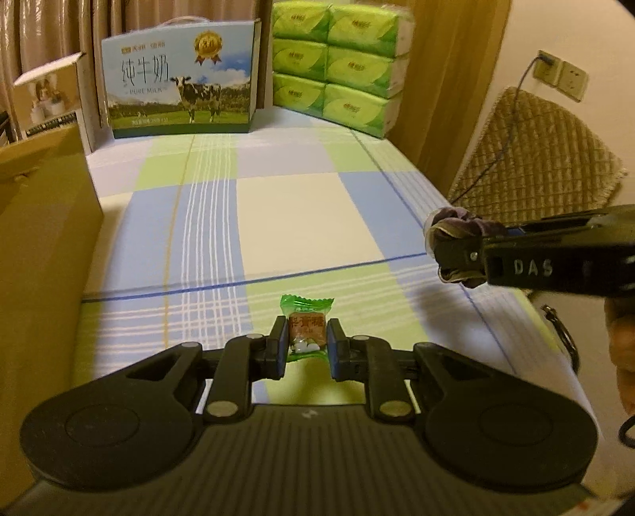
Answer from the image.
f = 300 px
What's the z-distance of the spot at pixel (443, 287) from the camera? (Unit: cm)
29.2 cm
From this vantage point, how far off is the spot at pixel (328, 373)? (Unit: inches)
8.6 in
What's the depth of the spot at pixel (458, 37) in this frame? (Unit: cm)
55.7 cm
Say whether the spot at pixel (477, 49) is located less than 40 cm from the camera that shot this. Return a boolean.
false
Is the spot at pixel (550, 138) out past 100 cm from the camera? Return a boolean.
false
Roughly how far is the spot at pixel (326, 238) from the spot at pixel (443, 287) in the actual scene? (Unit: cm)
13.9 cm
